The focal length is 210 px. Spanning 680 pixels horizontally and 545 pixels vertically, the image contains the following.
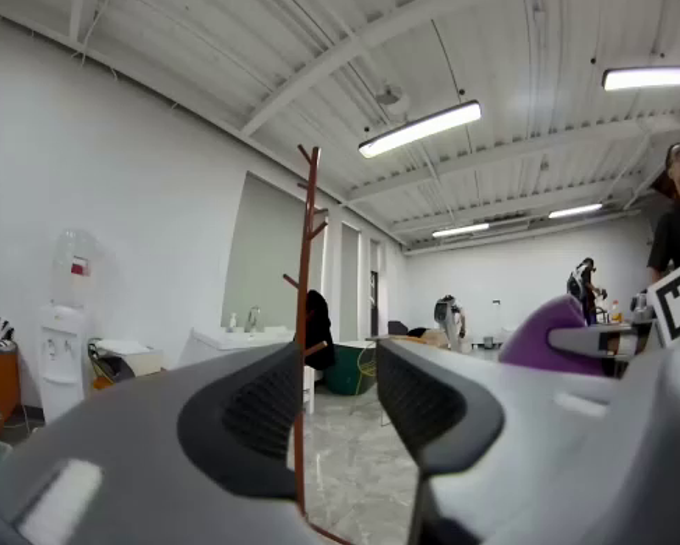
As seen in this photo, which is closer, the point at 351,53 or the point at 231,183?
the point at 351,53

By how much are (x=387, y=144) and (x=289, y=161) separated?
1141 mm

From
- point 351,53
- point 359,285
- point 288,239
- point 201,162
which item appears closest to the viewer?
point 351,53

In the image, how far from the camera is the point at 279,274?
2305 mm

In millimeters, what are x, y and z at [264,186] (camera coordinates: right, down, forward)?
(-868, -962, 2184)

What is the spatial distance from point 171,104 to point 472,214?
15.012ft

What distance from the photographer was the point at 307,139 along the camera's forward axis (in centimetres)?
200.6

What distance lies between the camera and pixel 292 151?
219.3 centimetres

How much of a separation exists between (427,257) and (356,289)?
7.544 ft

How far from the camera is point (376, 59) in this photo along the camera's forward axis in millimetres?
1092

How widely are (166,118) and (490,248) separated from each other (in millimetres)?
5813

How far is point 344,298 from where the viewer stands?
3309 millimetres

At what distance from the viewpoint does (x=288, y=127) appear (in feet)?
6.039

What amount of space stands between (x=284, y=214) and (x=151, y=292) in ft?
5.289

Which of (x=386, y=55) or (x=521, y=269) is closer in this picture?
(x=386, y=55)

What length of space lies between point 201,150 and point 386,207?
2.971m

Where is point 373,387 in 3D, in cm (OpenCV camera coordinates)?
(41.6, 147.6, 255.0)

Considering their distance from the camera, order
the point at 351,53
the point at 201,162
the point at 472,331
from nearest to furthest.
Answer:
1. the point at 351,53
2. the point at 201,162
3. the point at 472,331

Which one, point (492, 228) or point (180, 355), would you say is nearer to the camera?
point (180, 355)

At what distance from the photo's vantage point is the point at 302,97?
1470 mm

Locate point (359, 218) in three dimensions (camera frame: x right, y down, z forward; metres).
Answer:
(0.366, -0.997, 3.797)

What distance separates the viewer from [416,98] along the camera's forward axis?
1.424m

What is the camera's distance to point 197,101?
1294 mm
